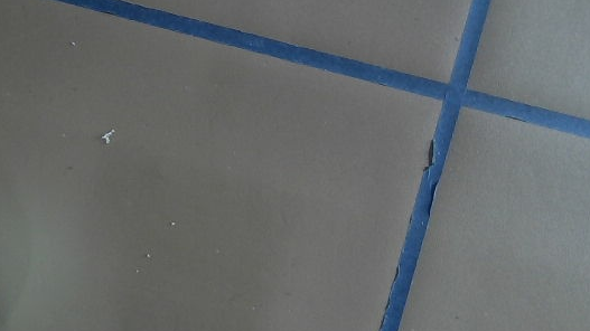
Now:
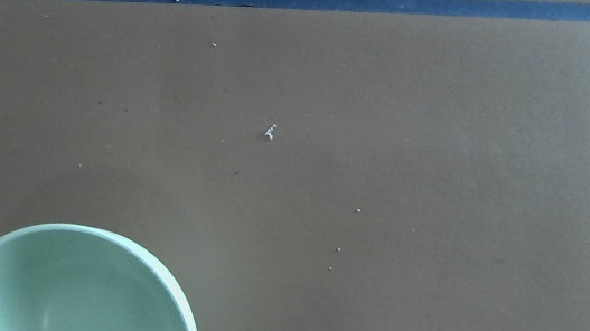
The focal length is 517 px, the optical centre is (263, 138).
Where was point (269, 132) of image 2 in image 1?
[107, 136]
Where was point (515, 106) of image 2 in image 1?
[331, 157]
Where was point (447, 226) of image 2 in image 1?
[249, 253]
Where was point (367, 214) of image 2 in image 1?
[181, 228]
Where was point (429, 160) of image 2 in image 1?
[245, 190]
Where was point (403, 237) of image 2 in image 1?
[208, 256]
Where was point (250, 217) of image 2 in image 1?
[75, 210]
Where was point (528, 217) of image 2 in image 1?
[322, 259]
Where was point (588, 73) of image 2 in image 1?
[402, 140]
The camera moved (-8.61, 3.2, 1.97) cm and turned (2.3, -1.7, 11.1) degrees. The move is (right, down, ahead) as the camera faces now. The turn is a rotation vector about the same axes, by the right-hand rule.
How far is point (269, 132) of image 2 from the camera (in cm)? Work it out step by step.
Match in image 1: (107, 136)
Lens distortion: small
With the camera's turn undone = (107, 136) rotated by (-2.3, 1.7, -11.1) degrees = (128, 185)
Disparity in x = 128 - 269 = -141 px
Pixels from centre = 128 - 263 = -135 px
Depth = (focal length · move right - pixels from centre · move ahead) / disparity = (517 · (-8.61) - (-135) · 1.97) / (-141) = (-4451.37 - (-265.95)) / (-141) = -4185.42 / (-141) = 29.7 cm
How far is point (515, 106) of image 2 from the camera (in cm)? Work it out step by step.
Match in image 1: (331, 157)
Lens distortion: small
With the camera's turn undone = (331, 157) rotated by (-2.3, 1.7, -11.1) degrees = (351, 163)
Disparity in x = 351 - 515 = -164 px
Pixels from centre = 351 - 263 = 88 px
Depth = (focal length · move right - pixels from centre · move ahead) / disparity = (517 · (-8.61) - 88 · 1.97) / (-164) = (-4451.37 - 173.36) / (-164) = -4624.73 / (-164) = 28.2 cm
